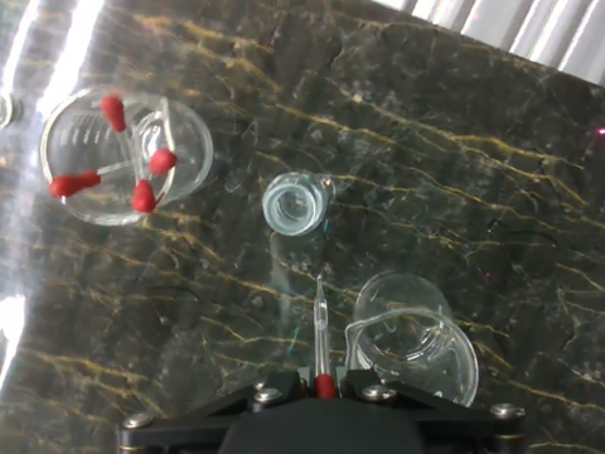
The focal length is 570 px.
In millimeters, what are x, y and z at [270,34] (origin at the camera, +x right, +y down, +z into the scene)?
(-25, -149, 444)

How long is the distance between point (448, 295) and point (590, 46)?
0.221 meters

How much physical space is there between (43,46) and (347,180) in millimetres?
263

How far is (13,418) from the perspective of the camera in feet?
1.717

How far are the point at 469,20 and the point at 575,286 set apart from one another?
227 millimetres

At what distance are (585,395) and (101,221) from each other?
1.319 ft

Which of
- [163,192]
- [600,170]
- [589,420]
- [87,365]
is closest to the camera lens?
[163,192]

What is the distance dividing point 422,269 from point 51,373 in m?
0.335

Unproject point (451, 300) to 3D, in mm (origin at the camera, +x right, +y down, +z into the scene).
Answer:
(123, 61, 464)

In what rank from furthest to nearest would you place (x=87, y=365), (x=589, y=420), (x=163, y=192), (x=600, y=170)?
(x=87, y=365) → (x=589, y=420) → (x=600, y=170) → (x=163, y=192)

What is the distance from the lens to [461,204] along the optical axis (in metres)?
0.450

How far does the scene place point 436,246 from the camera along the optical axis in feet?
1.503

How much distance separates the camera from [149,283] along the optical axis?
0.490m

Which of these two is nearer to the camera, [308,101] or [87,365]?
[308,101]

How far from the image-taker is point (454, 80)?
43.4cm

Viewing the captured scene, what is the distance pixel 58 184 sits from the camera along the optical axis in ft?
1.174

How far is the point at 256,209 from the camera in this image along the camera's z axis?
0.469 m

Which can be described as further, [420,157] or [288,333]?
[288,333]

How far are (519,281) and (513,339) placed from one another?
0.162 feet

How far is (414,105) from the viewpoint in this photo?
0.441 metres

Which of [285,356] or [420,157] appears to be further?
[285,356]

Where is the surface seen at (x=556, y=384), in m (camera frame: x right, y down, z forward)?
(0.211, 0.131, 0.467)

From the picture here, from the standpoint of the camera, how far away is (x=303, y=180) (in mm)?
397
